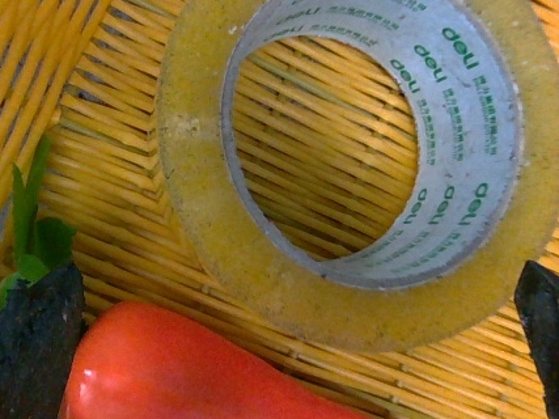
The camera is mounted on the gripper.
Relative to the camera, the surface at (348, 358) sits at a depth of 7.0 inches.
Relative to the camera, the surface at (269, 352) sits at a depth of 6.7 inches.
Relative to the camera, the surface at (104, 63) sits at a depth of 6.4 inches.
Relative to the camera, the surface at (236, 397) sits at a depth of 5.4 inches.
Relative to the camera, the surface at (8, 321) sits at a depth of 3.0 inches.
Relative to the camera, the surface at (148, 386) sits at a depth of 5.0 inches.
